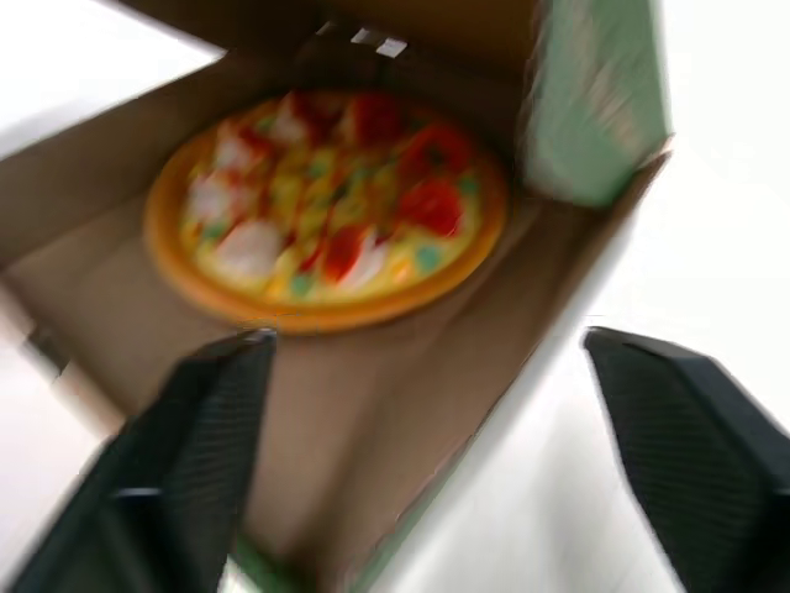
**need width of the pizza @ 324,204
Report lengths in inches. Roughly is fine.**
7

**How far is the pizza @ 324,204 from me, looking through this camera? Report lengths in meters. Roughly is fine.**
0.22

